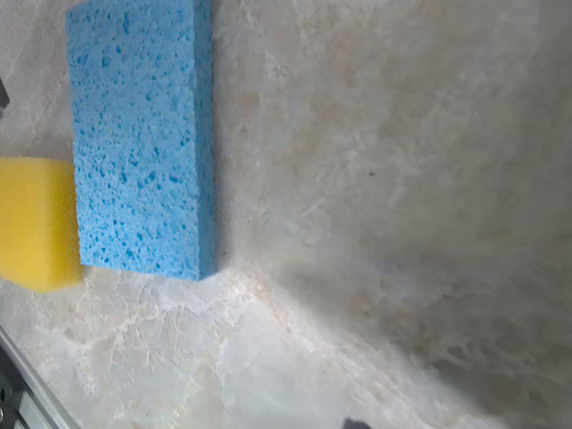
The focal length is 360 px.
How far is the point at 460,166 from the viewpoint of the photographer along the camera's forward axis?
12.9 cm

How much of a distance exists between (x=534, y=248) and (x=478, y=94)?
0.04m

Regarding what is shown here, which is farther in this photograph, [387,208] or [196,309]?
[196,309]

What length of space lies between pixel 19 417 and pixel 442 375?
28.6cm

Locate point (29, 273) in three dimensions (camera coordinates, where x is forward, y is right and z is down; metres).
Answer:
(0.170, -0.141, 0.030)

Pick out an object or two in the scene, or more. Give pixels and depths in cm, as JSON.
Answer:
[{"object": "loose yellow sponge", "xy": [14, 223], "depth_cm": 17.2}]

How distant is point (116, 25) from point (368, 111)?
111mm

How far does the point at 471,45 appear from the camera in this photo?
127 mm

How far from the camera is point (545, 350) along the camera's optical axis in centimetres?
12.5

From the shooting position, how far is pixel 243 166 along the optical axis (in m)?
0.15

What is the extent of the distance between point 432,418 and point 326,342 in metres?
0.04

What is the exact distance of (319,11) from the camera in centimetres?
13.9

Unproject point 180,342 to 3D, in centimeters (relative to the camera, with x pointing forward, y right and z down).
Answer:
(16.8, -5.1, 5.9)

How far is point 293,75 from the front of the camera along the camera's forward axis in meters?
0.14

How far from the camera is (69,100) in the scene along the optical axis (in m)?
0.18

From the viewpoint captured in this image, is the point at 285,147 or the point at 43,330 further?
the point at 43,330

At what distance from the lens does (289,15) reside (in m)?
0.14
